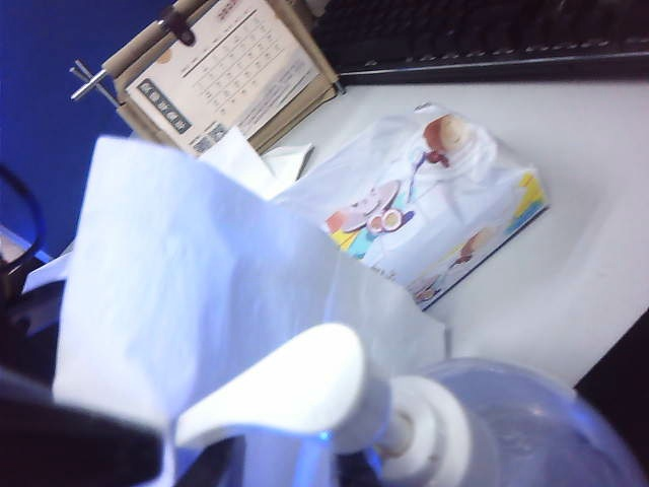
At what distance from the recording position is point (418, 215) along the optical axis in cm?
23.8

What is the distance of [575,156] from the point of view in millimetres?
279

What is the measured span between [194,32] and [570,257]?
39.0 centimetres

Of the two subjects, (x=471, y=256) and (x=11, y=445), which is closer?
(x=11, y=445)

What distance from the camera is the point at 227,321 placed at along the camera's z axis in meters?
0.110

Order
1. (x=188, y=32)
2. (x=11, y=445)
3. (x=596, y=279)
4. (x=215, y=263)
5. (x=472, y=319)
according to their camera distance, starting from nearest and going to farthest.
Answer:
(x=11, y=445)
(x=215, y=263)
(x=596, y=279)
(x=472, y=319)
(x=188, y=32)

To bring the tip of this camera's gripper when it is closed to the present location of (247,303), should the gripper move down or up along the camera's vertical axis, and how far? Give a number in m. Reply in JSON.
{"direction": "up", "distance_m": 0.022}

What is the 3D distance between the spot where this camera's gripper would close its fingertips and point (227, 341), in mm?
25

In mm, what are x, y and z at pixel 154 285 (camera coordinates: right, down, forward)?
(-39, 10, 102)

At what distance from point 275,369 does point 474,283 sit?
0.203 m

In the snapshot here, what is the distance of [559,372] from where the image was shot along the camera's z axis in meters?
0.211

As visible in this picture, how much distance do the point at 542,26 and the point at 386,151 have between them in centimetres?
15.5

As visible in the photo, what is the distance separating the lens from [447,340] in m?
0.251

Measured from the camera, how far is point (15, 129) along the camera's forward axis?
1.845 ft

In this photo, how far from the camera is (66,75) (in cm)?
58.3

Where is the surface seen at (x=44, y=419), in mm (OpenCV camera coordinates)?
(-56, 35, 90)

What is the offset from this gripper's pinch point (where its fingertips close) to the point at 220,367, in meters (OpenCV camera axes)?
(-0.016, -0.008, 0.010)

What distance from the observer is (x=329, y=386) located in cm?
7.6

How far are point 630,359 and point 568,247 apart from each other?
0.221 ft

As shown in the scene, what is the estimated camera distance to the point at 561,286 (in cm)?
23.5

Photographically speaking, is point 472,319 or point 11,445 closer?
point 11,445

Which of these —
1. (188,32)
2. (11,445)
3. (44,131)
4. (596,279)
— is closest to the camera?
(11,445)

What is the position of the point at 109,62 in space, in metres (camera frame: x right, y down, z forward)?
(-0.212, -0.172, 0.444)

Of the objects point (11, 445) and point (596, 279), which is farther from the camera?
point (596, 279)

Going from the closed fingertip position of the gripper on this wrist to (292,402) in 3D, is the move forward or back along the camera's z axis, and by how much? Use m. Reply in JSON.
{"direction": "back", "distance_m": 0.018}

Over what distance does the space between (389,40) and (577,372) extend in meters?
0.322

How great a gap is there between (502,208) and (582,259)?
47 millimetres
